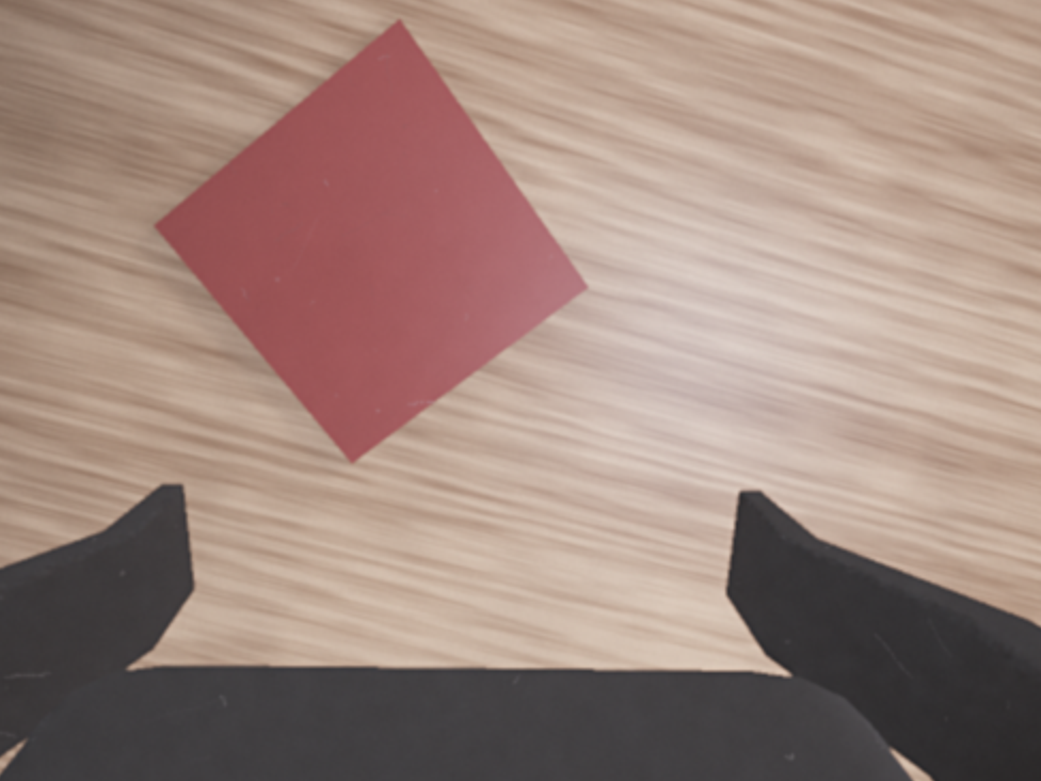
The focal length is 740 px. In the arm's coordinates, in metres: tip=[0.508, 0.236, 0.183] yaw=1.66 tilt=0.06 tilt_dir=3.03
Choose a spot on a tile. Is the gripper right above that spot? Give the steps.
Tile: at (374, 246)
Spot straight below the gripper: (458, 410)
Error right in the image: about -0.028 m
Error up in the image: about 0.056 m
Image right, in the arm's axes = (cos(yaw), sin(yaw)) = (cos(1.66), sin(1.66)) = (-0.089, 0.996)
Image up, in the arm's axes = (-sin(yaw), cos(yaw)) = (-0.996, -0.089)
Move = error right * image right + error up * image up = -0.028 * (-0.089, 0.996) + 0.056 * (-0.996, -0.089) = (-0.053, -0.033) m
New position = tip + move = (0.508, 0.236) + (-0.053, -0.033) = (0.455, 0.203) m
Distance to move = sqrt((-0.053)^2 + (-0.033)^2) = 0.062 m
Lined up (within 0.02 m)? 0.062 >= 0.02, so no
